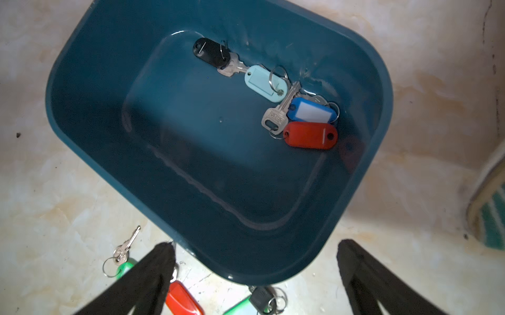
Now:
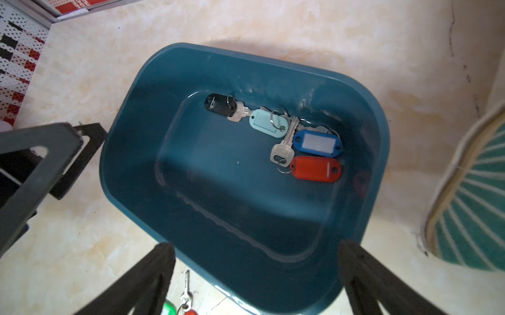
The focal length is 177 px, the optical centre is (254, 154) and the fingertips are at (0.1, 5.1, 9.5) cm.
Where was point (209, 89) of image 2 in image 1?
[199, 32]
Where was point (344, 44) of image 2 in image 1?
[374, 10]
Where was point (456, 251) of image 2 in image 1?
[504, 236]
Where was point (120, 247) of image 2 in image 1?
[90, 210]
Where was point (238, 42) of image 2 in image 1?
out of view
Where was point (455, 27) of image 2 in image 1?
[491, 13]
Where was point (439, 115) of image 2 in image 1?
[460, 103]
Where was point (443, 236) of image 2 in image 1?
[492, 220]
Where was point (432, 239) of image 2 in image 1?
[476, 222]
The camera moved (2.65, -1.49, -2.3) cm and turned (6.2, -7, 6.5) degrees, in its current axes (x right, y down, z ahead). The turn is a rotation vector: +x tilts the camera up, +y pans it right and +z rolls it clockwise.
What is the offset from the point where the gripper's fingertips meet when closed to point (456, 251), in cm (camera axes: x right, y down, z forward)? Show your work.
In image 1: (504, 236)
Lens distortion: small
Without the rotation = (504, 236) rotated by (-6.2, 7, -6.5) degrees = (614, 243)
Disparity in x = 614 − 456 = 158 px
Pixels from centre = 614 − 254 = 360 px
Depth = (focal length × move right − pixels from centre × move ahead) / disparity = (177 × 2.65 − 360 × (-2.3)) / 158 = (469.05 − (-828)) / 158 = 1297.05 / 158 = 8.2 cm
Right of the camera ≈ 9.5 cm
Down from the camera ≈ 4.2 cm
From the fingertips = (right, down, depth) − fingertips = (9.5, 4.2, 8.2) − (0.1, 5.1, 9.5) = (9.4, -0.9, -1.3) cm
Is that point where the fingertips would close? no
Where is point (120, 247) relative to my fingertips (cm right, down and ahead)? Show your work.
In image 1: (90, 210)
Lens distortion: small
Without the rotation = (90, 210) rotated by (-6.2, 7, -6.5) degrees = (128, 242)
Disparity in x = 128 − 120 = 8 px, too small to triangulate
Depth by eye ≈ 23.5 cm
Right of the camera ≈ -17.8 cm
Down from the camera ≈ 11.6 cm
From the fingertips = (right, down, depth) − fingertips = (-17.8, 11.6, 23.5) − (0.1, 5.1, 9.5) = (-17.9, 6.5, 14.0) cm
Is that point where the fingertips would close? no
